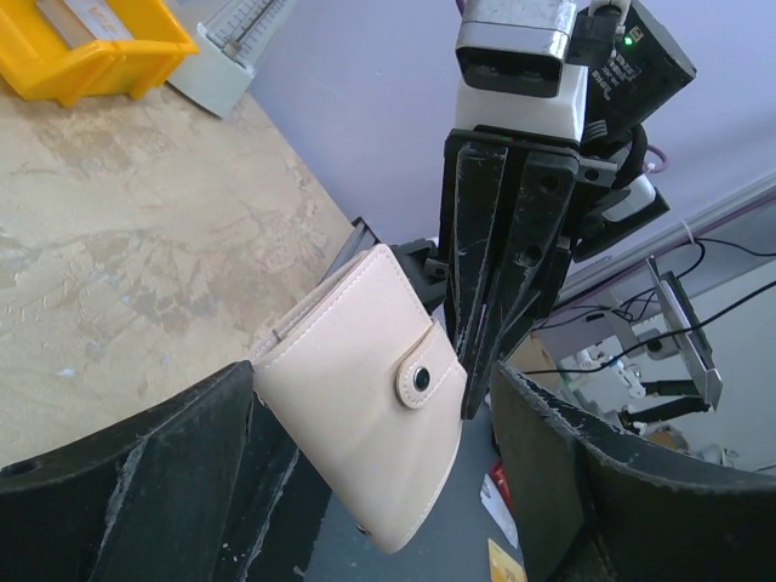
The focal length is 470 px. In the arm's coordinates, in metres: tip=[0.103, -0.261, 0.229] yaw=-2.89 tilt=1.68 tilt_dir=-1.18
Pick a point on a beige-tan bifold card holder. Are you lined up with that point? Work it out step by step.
Beige-tan bifold card holder: at (361, 378)
Spot straight below the gripper: (318, 401)
Error right in the picture: about 0.012 m
Error up in the picture: about 0.014 m
Picture right, in the arm's axes = (cos(yaw), sin(yaw)) = (cos(-2.89), sin(-2.89)) = (-0.969, -0.249)
Picture up, in the arm's axes = (-sin(yaw), cos(yaw)) = (0.249, -0.969)
Move = error right * picture right + error up * picture up = 0.012 * (-0.969, -0.249) + 0.014 * (0.249, -0.969) = (-0.008, -0.017) m
New position = tip + move = (0.103, -0.261) + (-0.008, -0.017) = (0.095, -0.278) m
Distance to move = sqrt((-0.008)^2 + (-0.017)^2) = 0.019 m
Lined up (within 0.02 m)? 0.019 < 0.02, so yes
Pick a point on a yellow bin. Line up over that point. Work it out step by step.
Yellow bin: at (41, 67)
Spot straight below the gripper: (318, 401)
Error right in the picture: about -0.178 m
Error up in the picture: about 0.268 m
Picture right, in the arm's axes = (cos(yaw), sin(yaw)) = (cos(-2.89), sin(-2.89)) = (-0.969, -0.249)
Picture up, in the arm's axes = (-sin(yaw), cos(yaw)) = (0.249, -0.969)
Move = error right * picture right + error up * picture up = -0.178 * (-0.969, -0.249) + 0.268 * (0.249, -0.969) = (0.239, -0.215) m
New position = tip + move = (0.103, -0.261) + (0.239, -0.215) = (0.342, -0.476) m
Distance to move = sqrt(0.239^2 + (-0.215)^2) = 0.321 m
Already lined up (within 0.02 m)? 0.321 >= 0.02, so no
